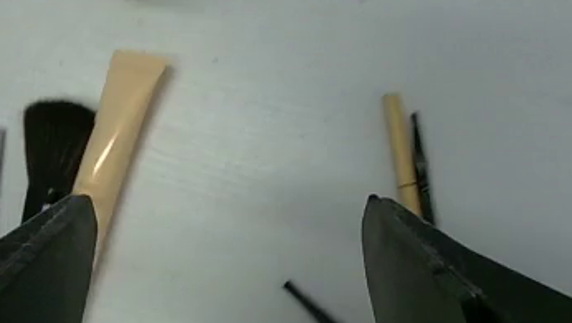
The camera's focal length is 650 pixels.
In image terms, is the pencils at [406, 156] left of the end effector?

no

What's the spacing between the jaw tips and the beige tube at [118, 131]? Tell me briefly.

The separation between the fingertips and the beige tube at [118, 131] measures 13.3 cm.

